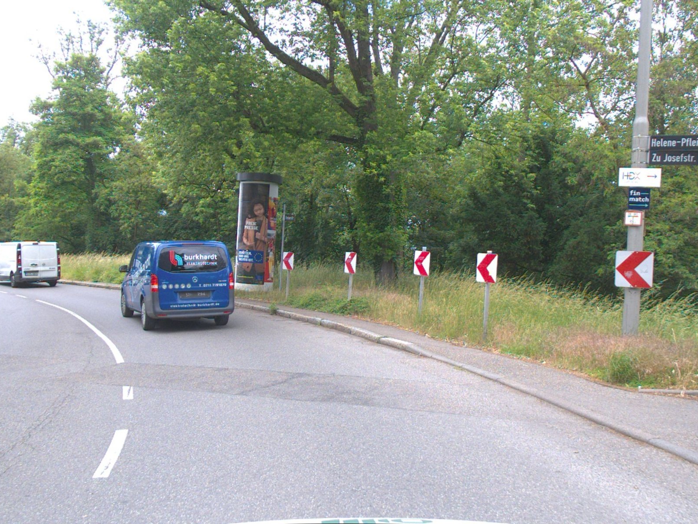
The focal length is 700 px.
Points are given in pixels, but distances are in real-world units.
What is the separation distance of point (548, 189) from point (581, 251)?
8.95 ft

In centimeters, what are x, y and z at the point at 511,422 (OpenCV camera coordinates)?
(155, 146, 674)

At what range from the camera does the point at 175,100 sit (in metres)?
20.2

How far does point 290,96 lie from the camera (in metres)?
19.5

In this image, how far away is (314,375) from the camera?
9.47 meters

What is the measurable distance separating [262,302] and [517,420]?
14952 millimetres

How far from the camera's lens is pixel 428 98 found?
58.7 ft

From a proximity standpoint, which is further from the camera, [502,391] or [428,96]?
[428,96]

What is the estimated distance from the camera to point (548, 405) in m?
7.48

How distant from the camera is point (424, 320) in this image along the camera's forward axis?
14.5 metres

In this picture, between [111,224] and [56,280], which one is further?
[111,224]

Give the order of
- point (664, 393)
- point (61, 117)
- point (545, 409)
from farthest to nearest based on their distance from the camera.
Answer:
point (61, 117) → point (664, 393) → point (545, 409)

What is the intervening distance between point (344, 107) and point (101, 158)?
94.8 feet

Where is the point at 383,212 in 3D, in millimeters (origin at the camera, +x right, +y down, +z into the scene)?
(1094, -1495, 22409)

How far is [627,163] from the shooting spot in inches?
646

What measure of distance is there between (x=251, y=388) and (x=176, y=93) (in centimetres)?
1203

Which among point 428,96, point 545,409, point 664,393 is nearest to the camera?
point 545,409

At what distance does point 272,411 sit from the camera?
7.30 meters

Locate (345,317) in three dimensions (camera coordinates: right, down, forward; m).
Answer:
(-0.07, 1.22, 16.18)

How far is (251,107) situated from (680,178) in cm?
1431

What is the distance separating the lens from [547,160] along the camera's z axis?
68.6ft

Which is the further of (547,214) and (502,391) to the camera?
(547,214)

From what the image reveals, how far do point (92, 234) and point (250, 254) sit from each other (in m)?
25.7
